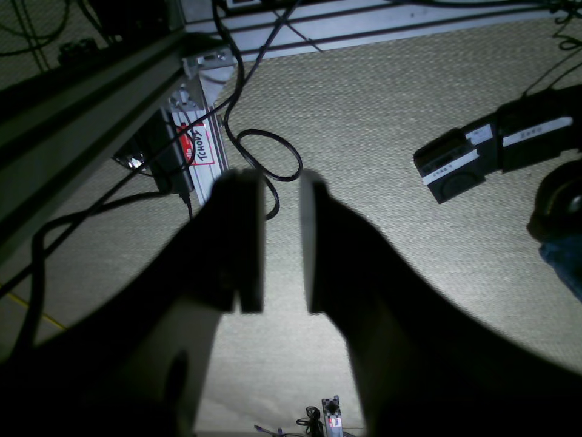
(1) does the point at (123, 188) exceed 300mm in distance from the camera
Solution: Yes.
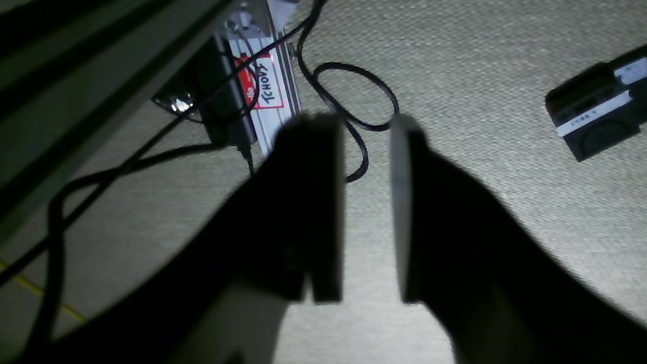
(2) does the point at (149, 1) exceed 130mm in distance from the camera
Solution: Yes.
